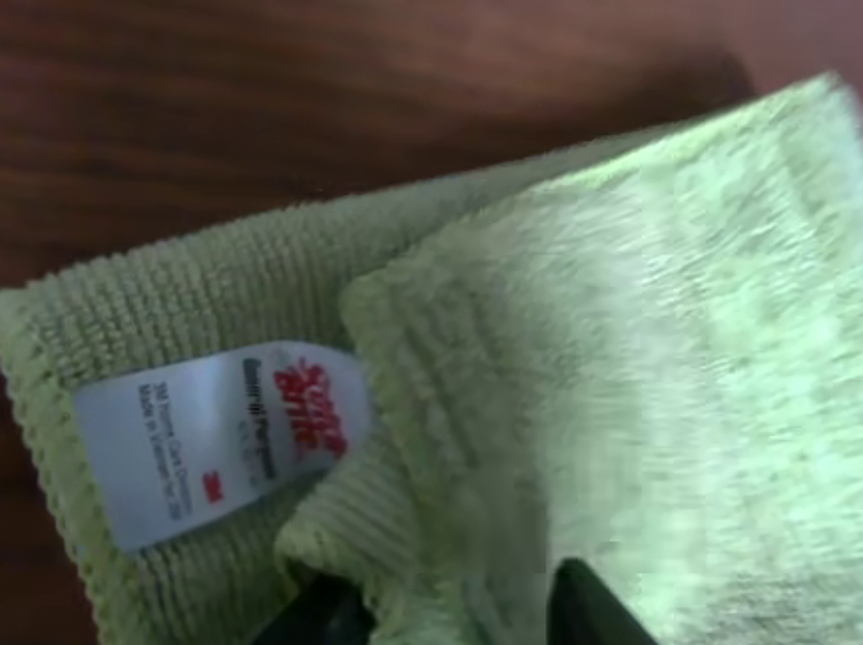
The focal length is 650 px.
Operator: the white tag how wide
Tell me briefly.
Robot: About 1.9 centimetres across.
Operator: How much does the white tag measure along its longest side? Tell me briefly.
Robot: It's about 3.4 centimetres long.
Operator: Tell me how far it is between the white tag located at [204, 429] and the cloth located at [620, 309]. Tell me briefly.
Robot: Somewhere around 7.0 centimetres.
